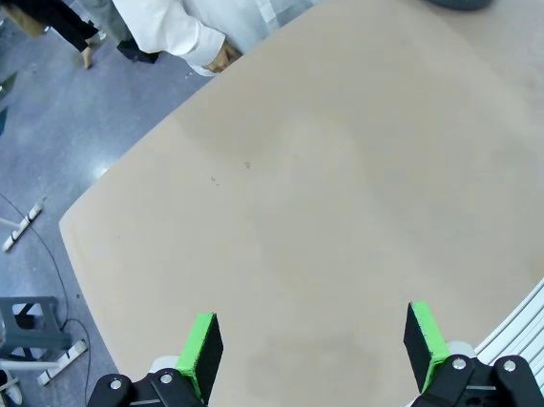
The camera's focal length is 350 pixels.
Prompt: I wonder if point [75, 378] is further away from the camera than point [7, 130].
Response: no

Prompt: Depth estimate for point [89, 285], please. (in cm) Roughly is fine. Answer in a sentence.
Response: Relative to the camera, point [89, 285] sits at a depth of 54 cm.

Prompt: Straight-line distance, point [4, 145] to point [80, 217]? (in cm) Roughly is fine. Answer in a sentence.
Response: Point [4, 145] and point [80, 217] sit about 250 cm from each other.

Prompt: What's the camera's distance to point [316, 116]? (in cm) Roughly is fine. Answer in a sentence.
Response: Measured from the camera, point [316, 116] is 50 cm away.

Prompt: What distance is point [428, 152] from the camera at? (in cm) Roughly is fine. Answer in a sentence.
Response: By my estimate, point [428, 152] is 44 cm from the camera.

